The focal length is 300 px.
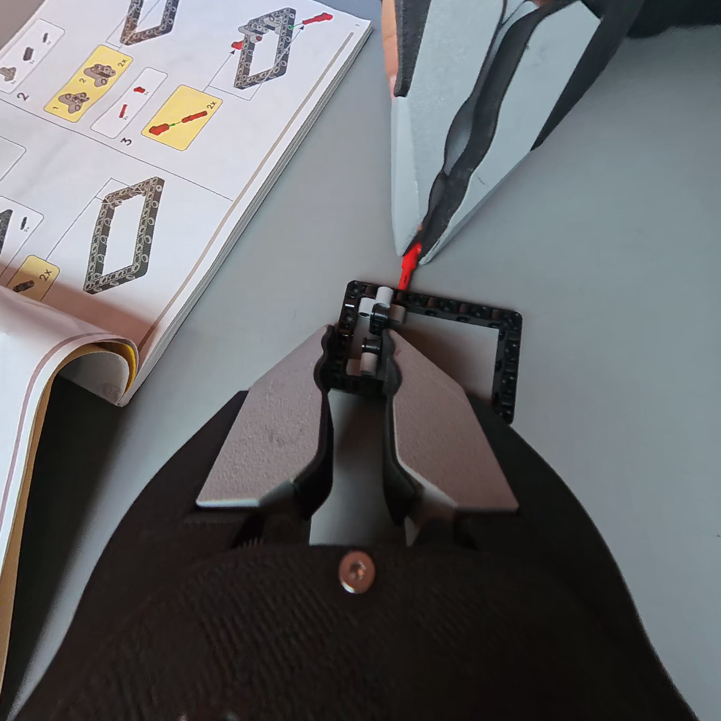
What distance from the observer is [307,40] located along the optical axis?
190mm

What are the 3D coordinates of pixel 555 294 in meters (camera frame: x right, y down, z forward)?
(0.102, -0.034, 0.159)

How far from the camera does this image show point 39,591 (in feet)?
0.42

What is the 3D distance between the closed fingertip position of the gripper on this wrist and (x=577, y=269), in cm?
12.2

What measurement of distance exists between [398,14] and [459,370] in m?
0.14

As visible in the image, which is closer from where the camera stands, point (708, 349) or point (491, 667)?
point (491, 667)

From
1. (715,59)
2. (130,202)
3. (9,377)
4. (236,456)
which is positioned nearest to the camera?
(236,456)

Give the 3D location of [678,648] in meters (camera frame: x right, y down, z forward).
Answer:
(0.132, 0.119, 0.125)

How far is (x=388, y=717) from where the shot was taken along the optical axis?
37 mm

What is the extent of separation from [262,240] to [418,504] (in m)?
0.15

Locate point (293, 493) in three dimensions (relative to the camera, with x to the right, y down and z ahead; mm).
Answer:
(-15, 29, 67)

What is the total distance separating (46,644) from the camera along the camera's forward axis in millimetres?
125

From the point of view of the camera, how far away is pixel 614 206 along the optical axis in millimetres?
170

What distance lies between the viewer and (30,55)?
187 millimetres

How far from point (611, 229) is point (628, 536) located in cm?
15.5

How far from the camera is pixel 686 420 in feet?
0.48

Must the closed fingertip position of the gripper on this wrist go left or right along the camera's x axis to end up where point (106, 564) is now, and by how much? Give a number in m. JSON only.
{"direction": "left", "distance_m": 0.045}

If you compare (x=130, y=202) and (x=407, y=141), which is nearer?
(x=407, y=141)

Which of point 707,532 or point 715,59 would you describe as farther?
point 715,59

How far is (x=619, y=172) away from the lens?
17.4 centimetres

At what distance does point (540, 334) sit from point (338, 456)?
119 mm

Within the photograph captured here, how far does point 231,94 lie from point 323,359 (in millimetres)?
187

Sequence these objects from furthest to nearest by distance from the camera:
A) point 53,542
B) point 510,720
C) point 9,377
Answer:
point 53,542 → point 9,377 → point 510,720

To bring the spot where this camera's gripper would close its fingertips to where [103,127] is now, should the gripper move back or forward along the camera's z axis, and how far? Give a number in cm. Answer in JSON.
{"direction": "forward", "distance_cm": 2.3}

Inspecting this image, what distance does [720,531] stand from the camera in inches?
5.29

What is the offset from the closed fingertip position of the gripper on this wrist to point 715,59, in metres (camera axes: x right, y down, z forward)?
(0.225, -0.176, 0.039)

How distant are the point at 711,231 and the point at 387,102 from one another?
0.20 metres
